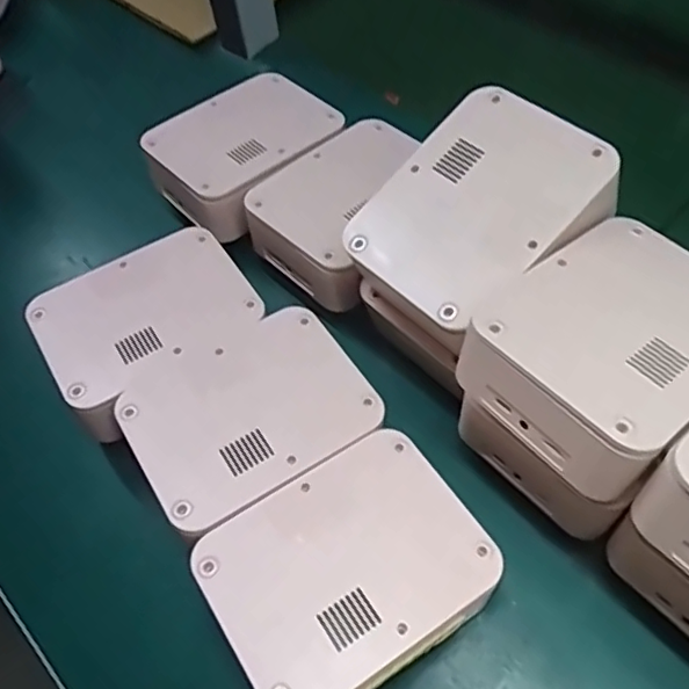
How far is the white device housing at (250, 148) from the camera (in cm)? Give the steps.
Endpoints: (291, 80), (174, 206)
Actual size ~ 12.7 cm
Size in the image = sqrt((291 - 174)**2 + (206 - 80)**2) = 172 px
Focal length ~ 690 px
Distance = focal length * actual size / size in the image = 690 * 12.7 / 172 = 50.9 cm
